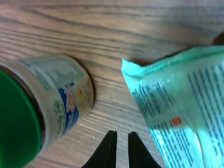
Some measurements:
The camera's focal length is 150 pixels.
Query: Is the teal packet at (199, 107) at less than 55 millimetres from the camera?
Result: No
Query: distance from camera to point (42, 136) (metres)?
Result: Roughly 0.089 metres from the viewpoint.
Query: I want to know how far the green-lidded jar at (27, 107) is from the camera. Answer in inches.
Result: Roughly 3.2 inches from the viewpoint.
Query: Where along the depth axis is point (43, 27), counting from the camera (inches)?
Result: 5.7 inches.
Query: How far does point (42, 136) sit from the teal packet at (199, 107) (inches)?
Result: Somewhere around 3.7 inches.
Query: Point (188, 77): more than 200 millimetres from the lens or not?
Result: No
